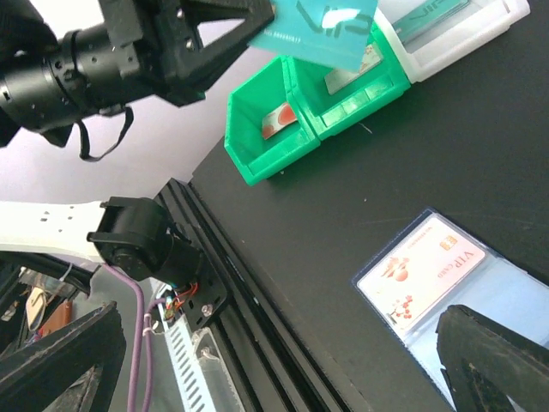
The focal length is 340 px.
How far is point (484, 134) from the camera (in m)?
0.32
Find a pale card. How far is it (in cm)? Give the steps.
Location: (435, 257)
Endpoints: (378, 310), (460, 233)
Size in pixels = sqrt((460 - 378)**2 + (310 - 233)**2) = 112 px
Actual size ~ 9.2 cm
Distance = focal length * actual size / size in pixels = 340 * 9.2 / 112 = 27.9 cm
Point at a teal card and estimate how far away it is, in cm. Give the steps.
Location: (327, 32)
Endpoints: (275, 13), (367, 37)
Size in pixels = sqrt((367 - 275)**2 + (37 - 13)**2) = 95 px
Actual size ~ 6.9 cm
Distance = focal length * actual size / size in pixels = 340 * 6.9 / 95 = 24.7 cm
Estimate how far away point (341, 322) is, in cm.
31.0
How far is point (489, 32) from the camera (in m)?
0.34
